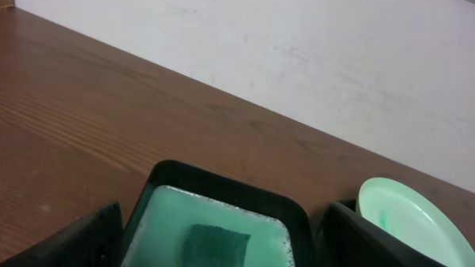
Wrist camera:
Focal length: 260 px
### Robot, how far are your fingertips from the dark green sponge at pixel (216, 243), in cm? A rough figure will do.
19 cm

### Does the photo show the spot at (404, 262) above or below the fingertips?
below

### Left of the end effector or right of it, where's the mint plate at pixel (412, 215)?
right

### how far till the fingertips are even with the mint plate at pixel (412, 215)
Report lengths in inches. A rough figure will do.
9 in

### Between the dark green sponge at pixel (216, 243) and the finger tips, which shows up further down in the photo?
the dark green sponge at pixel (216, 243)

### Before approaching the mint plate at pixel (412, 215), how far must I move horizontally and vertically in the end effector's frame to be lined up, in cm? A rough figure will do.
right: 30 cm / down: 24 cm

